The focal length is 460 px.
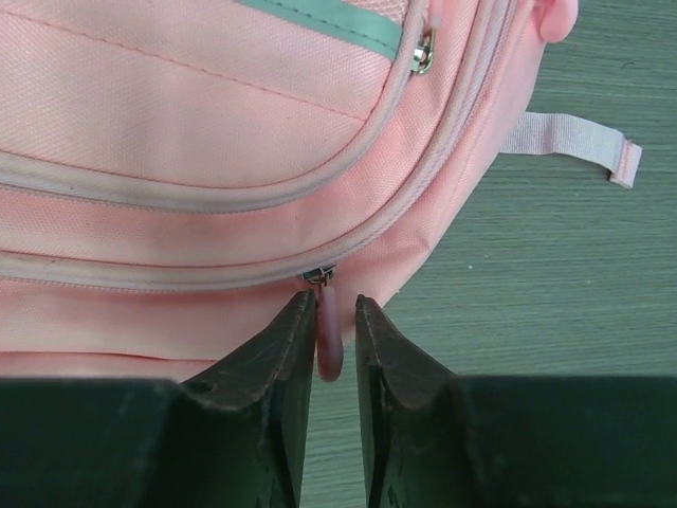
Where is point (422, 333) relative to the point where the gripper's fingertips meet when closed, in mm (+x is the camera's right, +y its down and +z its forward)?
(49, 27, 104)

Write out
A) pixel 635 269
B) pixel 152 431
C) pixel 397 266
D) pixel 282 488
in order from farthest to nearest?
pixel 635 269 → pixel 397 266 → pixel 282 488 → pixel 152 431

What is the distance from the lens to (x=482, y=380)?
0.116 ft

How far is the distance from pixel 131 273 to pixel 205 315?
0.03 metres

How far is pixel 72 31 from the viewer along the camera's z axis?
4.23 inches

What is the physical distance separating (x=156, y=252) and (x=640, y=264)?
284 mm

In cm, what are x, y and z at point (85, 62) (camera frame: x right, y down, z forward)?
(-6.0, -4.6, 10.9)

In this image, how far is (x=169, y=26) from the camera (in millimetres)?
111

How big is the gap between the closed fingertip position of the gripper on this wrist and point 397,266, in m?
0.03

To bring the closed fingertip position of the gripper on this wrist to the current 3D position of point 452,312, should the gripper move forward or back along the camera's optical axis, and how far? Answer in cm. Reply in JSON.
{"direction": "forward", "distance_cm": 10.8}

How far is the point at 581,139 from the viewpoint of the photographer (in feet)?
0.87

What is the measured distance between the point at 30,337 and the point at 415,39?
14.7cm

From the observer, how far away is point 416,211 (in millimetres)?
153

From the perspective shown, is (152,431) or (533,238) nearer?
(152,431)

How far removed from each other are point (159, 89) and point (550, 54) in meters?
0.24

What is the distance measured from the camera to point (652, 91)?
0.924 feet

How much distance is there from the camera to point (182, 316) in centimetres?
15.3

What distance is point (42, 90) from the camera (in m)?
0.11

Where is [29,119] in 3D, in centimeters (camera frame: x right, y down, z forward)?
(-7.4, -3.2, 10.9)

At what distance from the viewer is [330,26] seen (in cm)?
11.9

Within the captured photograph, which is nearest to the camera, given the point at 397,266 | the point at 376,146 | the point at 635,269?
the point at 376,146

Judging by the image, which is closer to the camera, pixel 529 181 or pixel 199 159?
pixel 199 159

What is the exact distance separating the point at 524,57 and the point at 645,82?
0.603 ft

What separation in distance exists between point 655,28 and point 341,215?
27.3 centimetres

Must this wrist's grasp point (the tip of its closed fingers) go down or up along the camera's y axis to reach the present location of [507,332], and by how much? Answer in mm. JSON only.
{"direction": "down", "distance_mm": 28}

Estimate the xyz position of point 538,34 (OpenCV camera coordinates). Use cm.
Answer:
(7.0, -7.6, 15.7)

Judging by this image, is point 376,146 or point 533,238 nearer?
point 376,146
